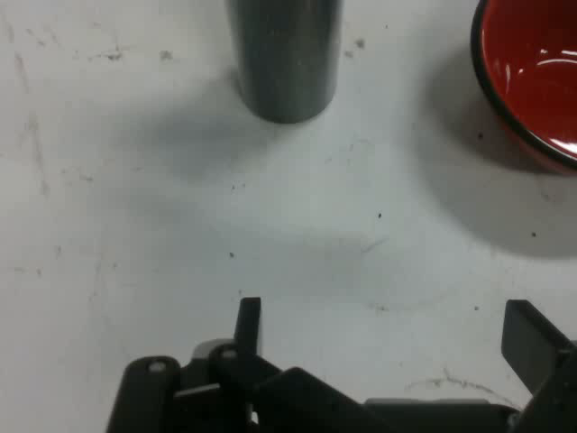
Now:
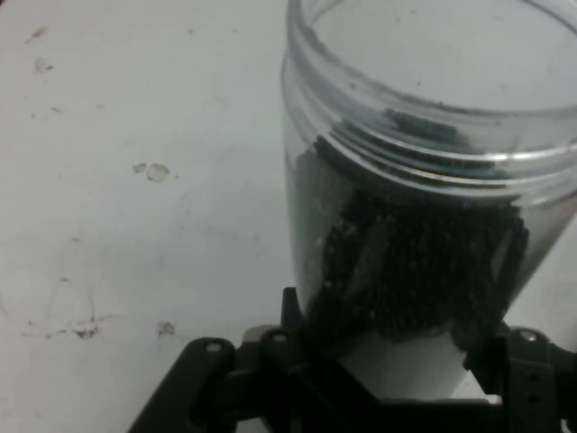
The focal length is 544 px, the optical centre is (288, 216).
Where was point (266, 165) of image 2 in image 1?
out of view
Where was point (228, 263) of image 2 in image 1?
[208, 15]
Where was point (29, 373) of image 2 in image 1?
[79, 79]
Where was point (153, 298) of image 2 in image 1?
[157, 36]
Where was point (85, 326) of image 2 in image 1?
[112, 52]
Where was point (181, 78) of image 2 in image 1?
out of view
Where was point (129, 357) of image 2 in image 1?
[143, 71]
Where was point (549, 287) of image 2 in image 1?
[425, 30]
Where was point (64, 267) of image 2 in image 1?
[94, 16]
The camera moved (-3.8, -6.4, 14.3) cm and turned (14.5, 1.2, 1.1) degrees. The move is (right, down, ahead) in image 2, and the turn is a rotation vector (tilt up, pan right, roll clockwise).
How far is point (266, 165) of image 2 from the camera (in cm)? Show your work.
Same point in image 1: out of view, so can't triangulate
Depth by eye ≈ 31.6 cm
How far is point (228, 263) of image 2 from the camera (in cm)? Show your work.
Same point in image 1: (208, 15)
Lens distortion: small
Corrected for the turn = (208, 15) rotated by (-14.5, -1.2, -1.1) degrees = (199, 162)
Parallax in y = 162 − 263 = -101 px
Pixels from centre = 162 − 216 = -54 px
Depth = (focal length × move down − pixels from centre × move ahead) / parallax = (544 × (-6.4) − (-54) × 14.3) / (-101) = (-3481.6 − (-772.2)) / (-101) = -2709.4 / (-101) = 26.8 cm
